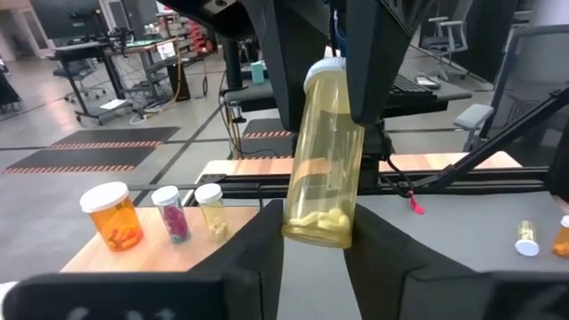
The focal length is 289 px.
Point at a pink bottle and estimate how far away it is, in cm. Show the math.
Location: (169, 213)
Edges: (163, 218), (183, 209)
Size in pixels = sqrt((183 - 163)^2 + (218 - 209)^2) = 22 px
Real size: about 2.2 cm
Distance = focal length * real size / size in pixels = 289 * 2.2 / 22 = 28.9 cm
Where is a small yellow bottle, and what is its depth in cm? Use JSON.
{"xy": [210, 209], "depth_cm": 29.8}
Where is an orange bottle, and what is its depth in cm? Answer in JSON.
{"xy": [113, 216], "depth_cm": 29.8}
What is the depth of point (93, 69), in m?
3.92
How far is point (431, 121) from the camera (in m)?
2.84
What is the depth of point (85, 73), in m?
3.79
